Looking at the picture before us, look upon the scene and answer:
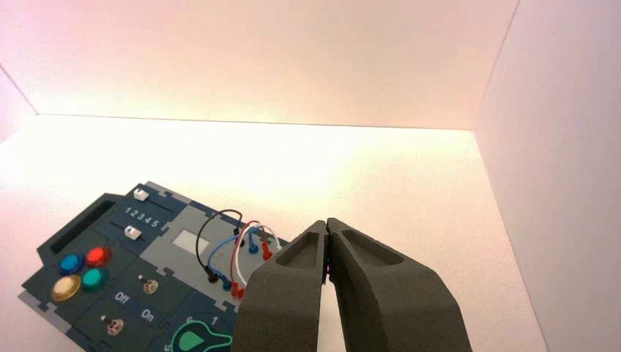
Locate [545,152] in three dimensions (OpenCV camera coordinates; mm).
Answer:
(331, -30, 433)

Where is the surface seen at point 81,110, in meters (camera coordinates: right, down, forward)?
(-0.597, -0.168, 0.810)

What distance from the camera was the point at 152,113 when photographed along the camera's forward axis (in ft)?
2.569

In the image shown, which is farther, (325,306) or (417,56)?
(417,56)

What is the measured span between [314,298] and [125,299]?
400 millimetres

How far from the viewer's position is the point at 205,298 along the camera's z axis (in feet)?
1.223

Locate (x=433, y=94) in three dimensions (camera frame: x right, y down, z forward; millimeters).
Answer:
(257, -163, 639)

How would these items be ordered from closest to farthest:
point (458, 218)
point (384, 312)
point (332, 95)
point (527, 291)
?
point (384, 312)
point (527, 291)
point (458, 218)
point (332, 95)

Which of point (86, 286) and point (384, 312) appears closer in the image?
point (384, 312)

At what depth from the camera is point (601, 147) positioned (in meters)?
0.341

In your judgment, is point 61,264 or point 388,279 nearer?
point 388,279

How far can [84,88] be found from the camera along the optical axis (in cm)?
75.7

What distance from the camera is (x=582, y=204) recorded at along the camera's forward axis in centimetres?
36.3

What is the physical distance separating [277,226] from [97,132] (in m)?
0.558

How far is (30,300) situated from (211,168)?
34.7 centimetres

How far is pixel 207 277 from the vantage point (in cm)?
39.1

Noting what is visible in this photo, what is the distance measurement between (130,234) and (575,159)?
585 mm

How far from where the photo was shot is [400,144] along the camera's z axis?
665mm

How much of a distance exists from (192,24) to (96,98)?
362 mm

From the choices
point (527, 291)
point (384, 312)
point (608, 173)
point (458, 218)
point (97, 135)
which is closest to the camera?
point (384, 312)

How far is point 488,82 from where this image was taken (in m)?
0.606

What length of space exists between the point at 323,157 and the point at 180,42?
377 millimetres

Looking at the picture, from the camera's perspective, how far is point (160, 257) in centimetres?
41.6
